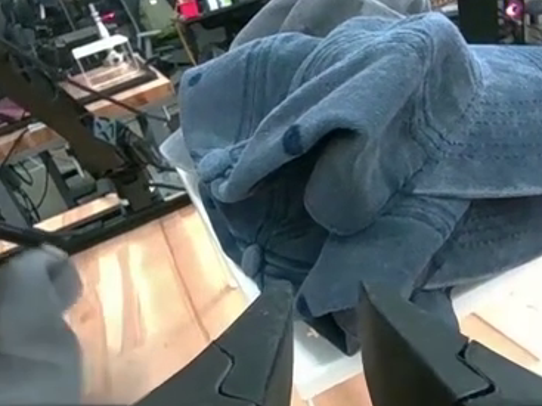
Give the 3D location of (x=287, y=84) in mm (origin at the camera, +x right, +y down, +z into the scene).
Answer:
(8, -56, 233)

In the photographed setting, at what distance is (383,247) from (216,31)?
481.7cm

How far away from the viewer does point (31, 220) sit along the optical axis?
2.069 metres

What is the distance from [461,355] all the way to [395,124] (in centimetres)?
10.6

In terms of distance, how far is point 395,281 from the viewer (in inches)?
5.91

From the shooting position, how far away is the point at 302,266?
221 mm

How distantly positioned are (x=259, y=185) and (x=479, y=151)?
8.6 cm

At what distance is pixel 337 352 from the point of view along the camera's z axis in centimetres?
21.1

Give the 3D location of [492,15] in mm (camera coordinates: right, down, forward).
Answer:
(1546, -1307, 3339)

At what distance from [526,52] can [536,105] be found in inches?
2.17

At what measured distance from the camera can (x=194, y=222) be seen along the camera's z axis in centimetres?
71.8

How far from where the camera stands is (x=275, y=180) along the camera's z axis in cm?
18.6

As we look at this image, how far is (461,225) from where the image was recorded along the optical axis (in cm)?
19.2

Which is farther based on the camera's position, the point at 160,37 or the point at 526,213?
the point at 160,37

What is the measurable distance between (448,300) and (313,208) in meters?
0.083

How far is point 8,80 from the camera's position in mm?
535

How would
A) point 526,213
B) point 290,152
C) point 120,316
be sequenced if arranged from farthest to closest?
point 120,316 > point 526,213 > point 290,152

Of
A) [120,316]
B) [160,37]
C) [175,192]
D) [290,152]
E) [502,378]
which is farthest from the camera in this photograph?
[160,37]

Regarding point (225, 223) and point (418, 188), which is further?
point (225, 223)

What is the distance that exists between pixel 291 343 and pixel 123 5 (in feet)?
15.862

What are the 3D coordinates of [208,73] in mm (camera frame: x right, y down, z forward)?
(-32, -67, 253)

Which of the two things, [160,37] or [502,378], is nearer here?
[502,378]

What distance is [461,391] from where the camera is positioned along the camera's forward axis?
5.8 centimetres
